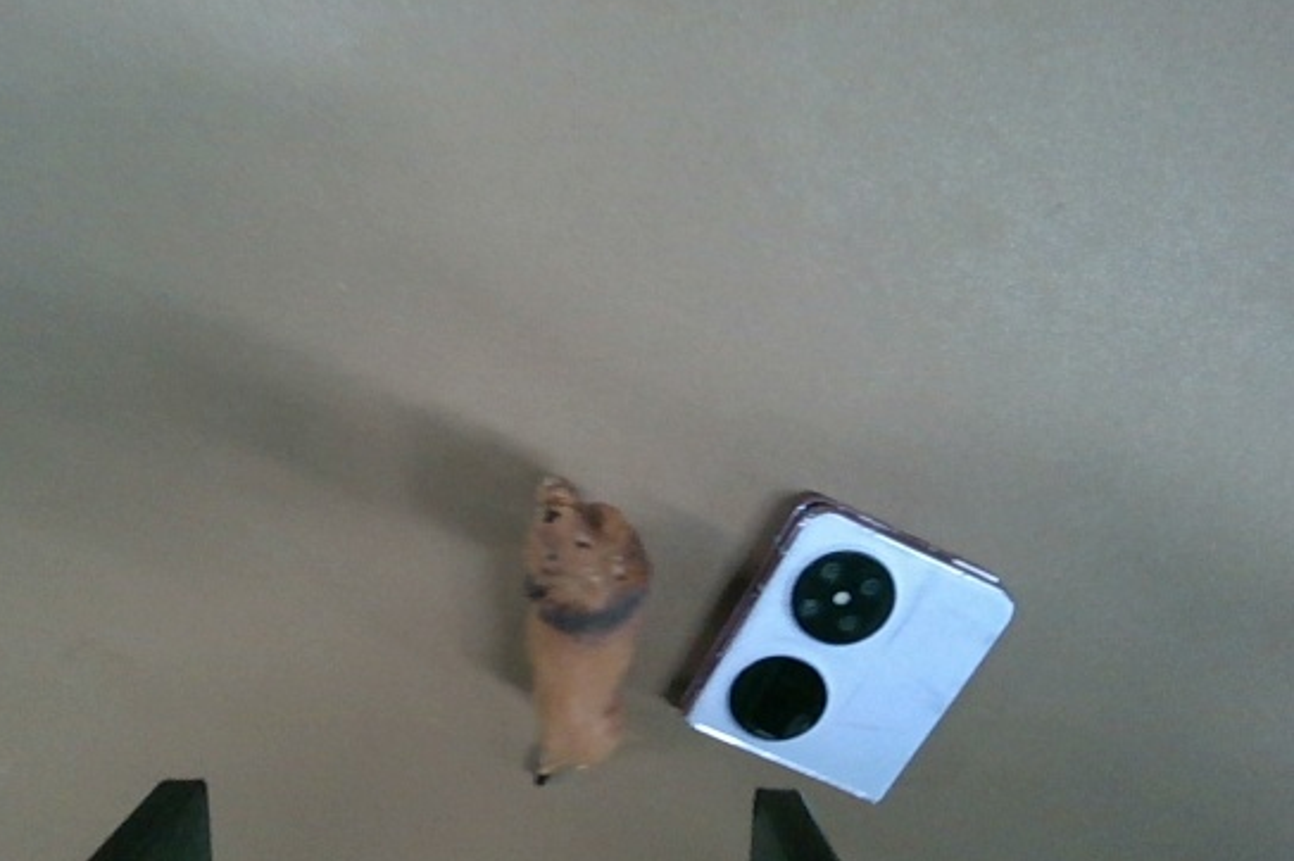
Operator: Does the phone located at <847, 652> fit in 1 inch of space side to side?
Robot: nope
Operator: Please estimate how far the phone located at <847, 652> lies from the lion statue located at <581, 629>. (in inches)
Robot: 4 inches
Operator: Looking at this photo, what's the depth of the phone located at <847, 652>? (in inches)
Robot: 11 inches
Operator: So how far away from us is the lion statue located at <581, 629> in this picture? (in inches)
Robot: 9 inches
